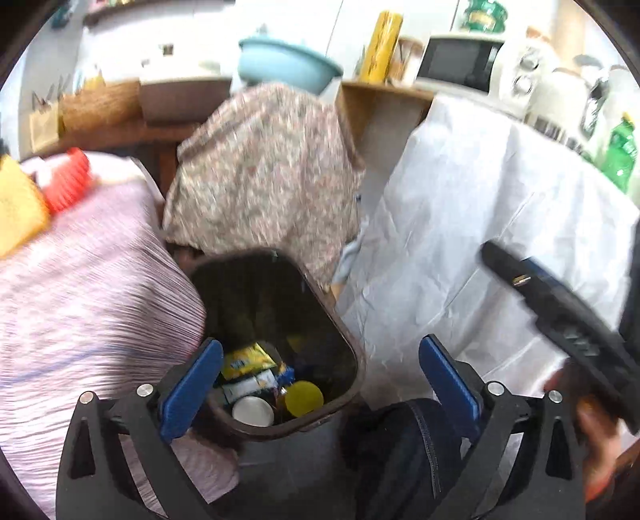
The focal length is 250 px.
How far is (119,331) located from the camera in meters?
0.104

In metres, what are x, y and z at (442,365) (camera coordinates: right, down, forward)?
(0.049, 0.039, 0.085)

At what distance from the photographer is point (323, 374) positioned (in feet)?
1.349

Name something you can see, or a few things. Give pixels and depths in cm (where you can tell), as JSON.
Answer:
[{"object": "yellow lid", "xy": [304, 398], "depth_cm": 38.2}, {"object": "white-draped counter", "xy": [480, 240]}, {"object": "yellow wrapper", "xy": [246, 360], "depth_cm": 53.7}, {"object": "purple-covered table", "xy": [80, 280]}, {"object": "bin", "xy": [280, 344], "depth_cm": 57.5}, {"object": "white cup", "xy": [253, 411], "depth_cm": 32.4}]

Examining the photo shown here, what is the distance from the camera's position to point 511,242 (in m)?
0.281

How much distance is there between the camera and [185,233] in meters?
0.643

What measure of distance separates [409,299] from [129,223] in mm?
488

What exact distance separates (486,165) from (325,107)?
1.427 ft

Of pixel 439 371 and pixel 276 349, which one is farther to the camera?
pixel 276 349

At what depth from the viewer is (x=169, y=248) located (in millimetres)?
667

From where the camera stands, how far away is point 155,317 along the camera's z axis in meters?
0.146

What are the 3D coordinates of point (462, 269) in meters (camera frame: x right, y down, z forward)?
(0.248, 0.002, 0.382)

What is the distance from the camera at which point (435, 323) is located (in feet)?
1.408

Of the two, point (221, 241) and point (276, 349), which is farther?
point (221, 241)

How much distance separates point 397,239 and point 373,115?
0.771 meters

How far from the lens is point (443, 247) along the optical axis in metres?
0.408

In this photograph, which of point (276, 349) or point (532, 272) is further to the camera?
point (276, 349)

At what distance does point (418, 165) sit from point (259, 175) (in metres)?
0.404
